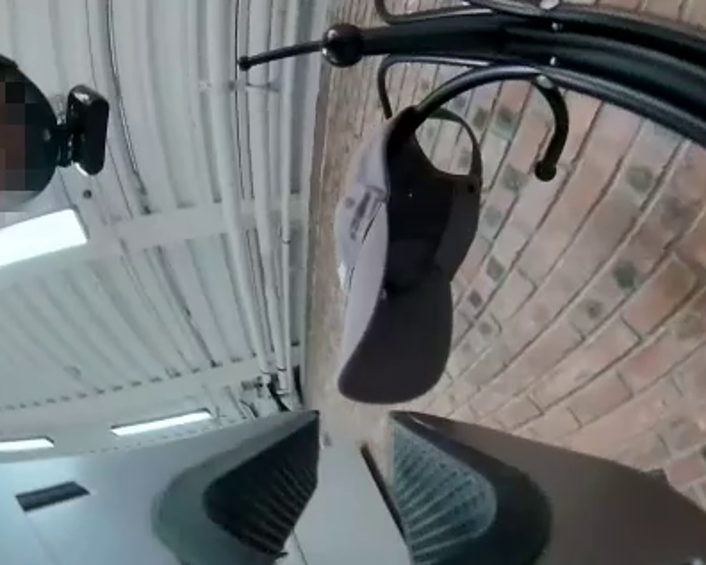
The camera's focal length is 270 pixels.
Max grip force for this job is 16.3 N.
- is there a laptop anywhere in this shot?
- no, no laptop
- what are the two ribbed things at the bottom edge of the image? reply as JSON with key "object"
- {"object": "gripper fingers"}
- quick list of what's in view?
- cap, black hooks, brick wall, ceiling lights, pipes, gripper fingers
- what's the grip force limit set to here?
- The grip force limit is 16.3 N.
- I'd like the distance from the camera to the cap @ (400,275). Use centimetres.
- 24.2cm
